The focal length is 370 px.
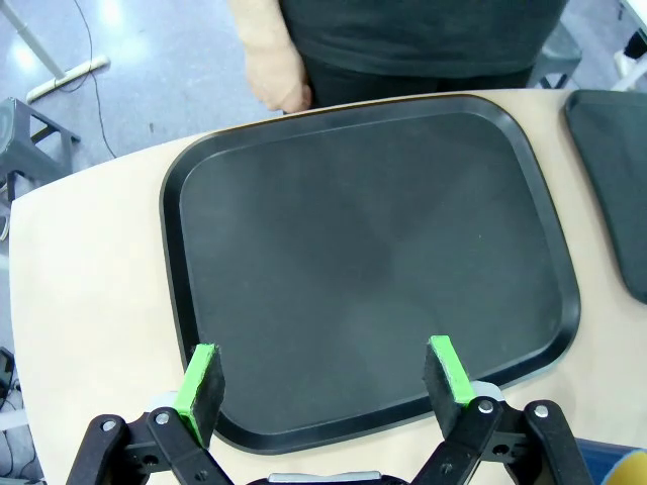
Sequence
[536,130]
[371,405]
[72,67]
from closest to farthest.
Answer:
[371,405], [536,130], [72,67]

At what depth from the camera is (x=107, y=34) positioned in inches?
53.61

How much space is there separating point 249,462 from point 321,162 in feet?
0.845

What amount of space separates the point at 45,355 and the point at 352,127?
35.7cm

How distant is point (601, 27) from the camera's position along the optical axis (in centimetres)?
153.4

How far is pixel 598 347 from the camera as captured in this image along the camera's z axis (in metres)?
0.284

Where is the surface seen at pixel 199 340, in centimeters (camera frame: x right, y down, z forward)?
(-9.7, 7.1, 27.0)

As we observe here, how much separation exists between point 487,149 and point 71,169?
143.8cm

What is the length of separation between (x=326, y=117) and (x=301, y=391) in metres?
0.231

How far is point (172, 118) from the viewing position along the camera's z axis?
4.135 feet

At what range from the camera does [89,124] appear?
1.257 metres

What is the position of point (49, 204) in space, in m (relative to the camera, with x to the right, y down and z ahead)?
(-0.275, -0.044, 0.293)

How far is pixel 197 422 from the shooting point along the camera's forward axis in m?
0.097

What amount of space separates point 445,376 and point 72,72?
188.3cm

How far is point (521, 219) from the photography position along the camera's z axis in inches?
11.98

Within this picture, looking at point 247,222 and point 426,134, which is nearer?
point 247,222

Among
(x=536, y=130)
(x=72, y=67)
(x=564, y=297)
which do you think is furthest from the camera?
(x=72, y=67)

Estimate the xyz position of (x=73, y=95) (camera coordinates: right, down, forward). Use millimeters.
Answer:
(-1139, -700, 1288)

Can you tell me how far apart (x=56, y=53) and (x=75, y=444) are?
200.9 centimetres

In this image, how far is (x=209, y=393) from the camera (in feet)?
0.378

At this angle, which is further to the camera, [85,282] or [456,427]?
[85,282]

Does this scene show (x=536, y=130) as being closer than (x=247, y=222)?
No

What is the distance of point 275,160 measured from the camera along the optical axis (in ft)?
1.006
